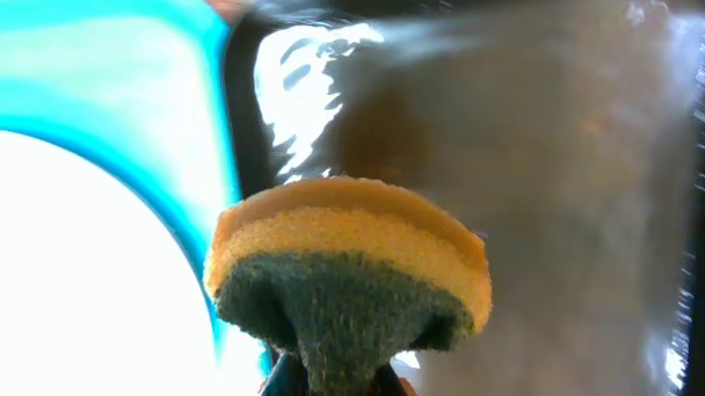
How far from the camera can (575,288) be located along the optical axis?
19.9 cm

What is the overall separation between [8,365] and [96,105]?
5.75 inches

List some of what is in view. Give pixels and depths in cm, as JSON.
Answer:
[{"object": "sponge", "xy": [349, 267], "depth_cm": 7.4}]

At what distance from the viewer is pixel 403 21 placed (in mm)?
169

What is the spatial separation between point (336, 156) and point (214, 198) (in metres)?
0.055

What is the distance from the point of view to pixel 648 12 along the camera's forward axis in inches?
6.60

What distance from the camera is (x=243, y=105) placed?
0.178m

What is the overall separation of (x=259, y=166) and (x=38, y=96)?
9.8 cm

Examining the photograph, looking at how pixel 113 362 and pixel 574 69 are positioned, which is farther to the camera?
pixel 113 362

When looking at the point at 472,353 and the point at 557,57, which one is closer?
the point at 557,57

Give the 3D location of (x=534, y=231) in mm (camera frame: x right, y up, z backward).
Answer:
(78, -14, -192)

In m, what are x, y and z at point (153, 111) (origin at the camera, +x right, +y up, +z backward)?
(-0.083, 0.036, -0.178)

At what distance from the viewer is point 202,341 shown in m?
0.204

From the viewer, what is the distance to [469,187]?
0.617ft

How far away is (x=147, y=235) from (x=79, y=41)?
86mm

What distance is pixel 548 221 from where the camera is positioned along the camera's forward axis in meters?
0.191

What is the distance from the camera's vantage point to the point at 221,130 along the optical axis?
0.180 m

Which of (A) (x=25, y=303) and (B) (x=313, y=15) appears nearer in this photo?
(B) (x=313, y=15)
